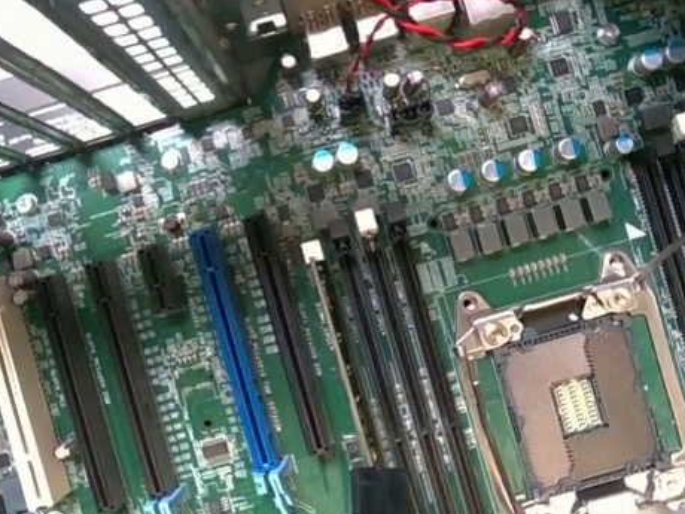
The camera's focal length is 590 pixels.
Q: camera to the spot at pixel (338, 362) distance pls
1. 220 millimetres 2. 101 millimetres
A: 1
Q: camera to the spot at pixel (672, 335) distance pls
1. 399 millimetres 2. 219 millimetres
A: 2
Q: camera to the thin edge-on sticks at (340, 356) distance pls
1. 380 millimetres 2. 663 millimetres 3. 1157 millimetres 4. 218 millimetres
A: 4
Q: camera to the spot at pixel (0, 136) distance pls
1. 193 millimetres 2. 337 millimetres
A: 1
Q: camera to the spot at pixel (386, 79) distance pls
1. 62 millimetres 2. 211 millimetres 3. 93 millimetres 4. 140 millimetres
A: 2
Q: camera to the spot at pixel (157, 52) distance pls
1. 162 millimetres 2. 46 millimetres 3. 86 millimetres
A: 1
